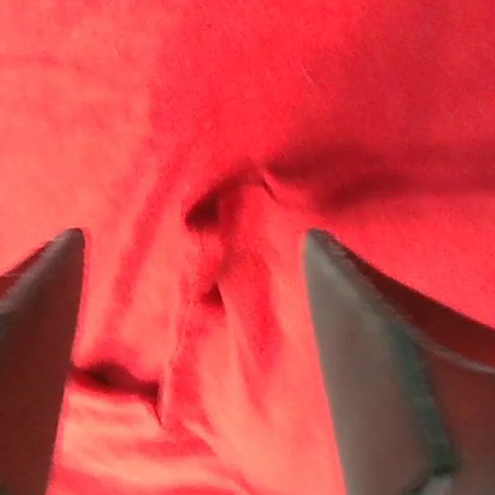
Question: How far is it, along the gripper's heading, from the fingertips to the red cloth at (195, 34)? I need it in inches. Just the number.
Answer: 2.0

